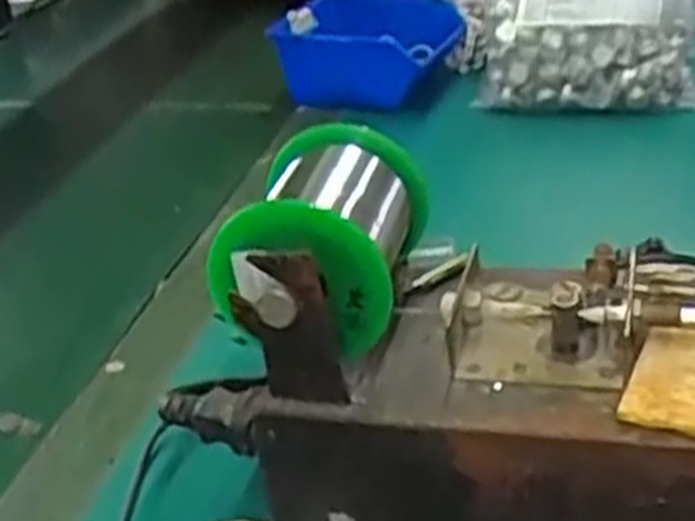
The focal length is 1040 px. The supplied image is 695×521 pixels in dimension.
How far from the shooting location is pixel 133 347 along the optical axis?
55.8cm

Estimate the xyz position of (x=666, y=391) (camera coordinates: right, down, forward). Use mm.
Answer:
(110, 45, 359)

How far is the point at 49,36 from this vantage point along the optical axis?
1350 millimetres

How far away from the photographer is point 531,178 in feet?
2.704

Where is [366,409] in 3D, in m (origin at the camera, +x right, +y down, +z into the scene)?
(0.007, 0.054, 0.378)

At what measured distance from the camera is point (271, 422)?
15.33 inches

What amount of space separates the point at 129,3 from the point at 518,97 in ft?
2.468

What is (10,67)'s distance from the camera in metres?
1.135

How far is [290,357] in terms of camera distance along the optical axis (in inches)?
14.83

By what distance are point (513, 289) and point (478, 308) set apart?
0.027 metres

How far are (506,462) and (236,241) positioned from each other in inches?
4.90

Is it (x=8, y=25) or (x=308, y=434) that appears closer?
(x=308, y=434)

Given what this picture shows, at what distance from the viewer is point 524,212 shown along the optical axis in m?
0.856

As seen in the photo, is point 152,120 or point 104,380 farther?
point 152,120

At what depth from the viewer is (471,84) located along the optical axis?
0.788 m

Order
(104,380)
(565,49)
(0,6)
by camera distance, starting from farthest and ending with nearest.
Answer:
1. (0,6)
2. (565,49)
3. (104,380)

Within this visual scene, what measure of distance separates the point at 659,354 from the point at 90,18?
112.8 centimetres

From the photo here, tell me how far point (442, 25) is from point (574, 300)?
0.503m

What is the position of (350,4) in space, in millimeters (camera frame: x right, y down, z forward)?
(2, -218, 876)

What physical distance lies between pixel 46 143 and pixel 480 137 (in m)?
0.533

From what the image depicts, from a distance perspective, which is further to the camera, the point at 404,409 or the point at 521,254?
the point at 521,254

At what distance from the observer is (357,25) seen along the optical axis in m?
0.849

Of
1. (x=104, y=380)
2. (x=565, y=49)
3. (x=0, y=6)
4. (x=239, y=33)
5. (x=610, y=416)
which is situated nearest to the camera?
(x=610, y=416)
